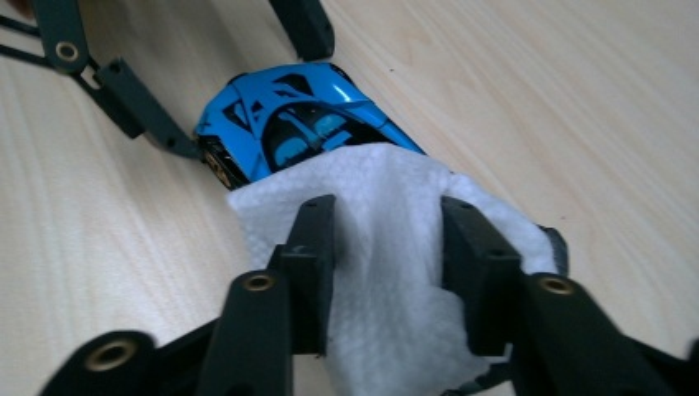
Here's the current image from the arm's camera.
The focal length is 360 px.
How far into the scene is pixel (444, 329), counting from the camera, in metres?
Approximately 0.078 m.
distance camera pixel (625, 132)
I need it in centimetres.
It's roughly 19.2 cm from the lens.
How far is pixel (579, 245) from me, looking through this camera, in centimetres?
About 15.7 cm from the camera.
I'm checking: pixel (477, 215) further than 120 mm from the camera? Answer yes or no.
no
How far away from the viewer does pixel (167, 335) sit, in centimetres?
Pixel (167, 335) sits about 12.1 cm away.
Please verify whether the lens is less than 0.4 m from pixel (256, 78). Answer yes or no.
yes
